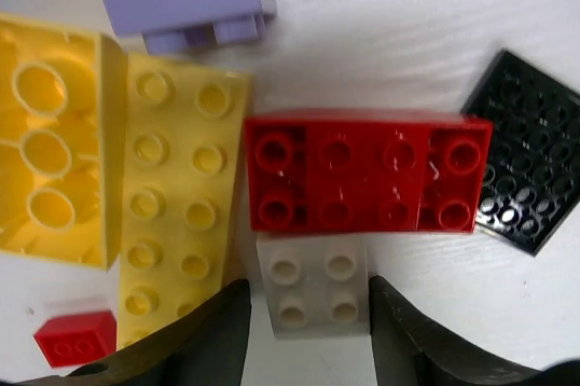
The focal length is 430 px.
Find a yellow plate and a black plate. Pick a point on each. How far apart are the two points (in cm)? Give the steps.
Yellow plate: pixel (181, 197), depth ~ 12.0 cm
Black plate: pixel (543, 153), depth ~ 12.9 cm
Gap across the image ~ 10.8 cm
Depth gap = 12.9 - 12.0 = 0.9 cm
Straight-line distance = sqrt(gap across the image**2 + depth gap**2) = sqrt(10.8**2 + 0.9**2) = 10.8 cm
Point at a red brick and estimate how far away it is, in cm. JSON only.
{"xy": [366, 174], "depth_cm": 11.5}
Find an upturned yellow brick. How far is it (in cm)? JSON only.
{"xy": [43, 133], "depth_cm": 10.5}
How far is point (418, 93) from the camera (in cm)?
12.4
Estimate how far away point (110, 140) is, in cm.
10.8
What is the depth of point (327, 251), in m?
0.13
